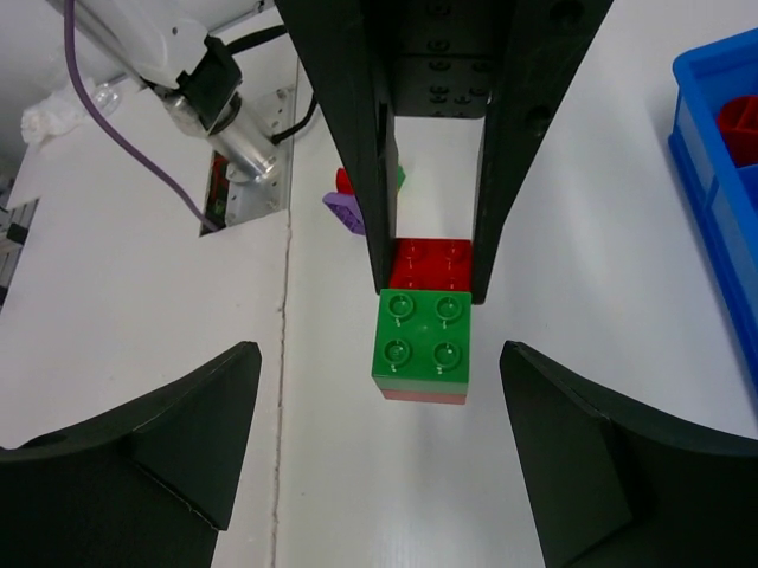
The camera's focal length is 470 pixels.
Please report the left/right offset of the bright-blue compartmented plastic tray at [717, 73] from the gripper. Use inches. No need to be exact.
right 9 in
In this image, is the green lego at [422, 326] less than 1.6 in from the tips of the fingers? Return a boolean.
true
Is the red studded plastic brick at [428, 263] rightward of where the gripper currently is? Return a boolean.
true
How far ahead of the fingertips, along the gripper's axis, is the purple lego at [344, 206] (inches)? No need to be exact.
~10 in
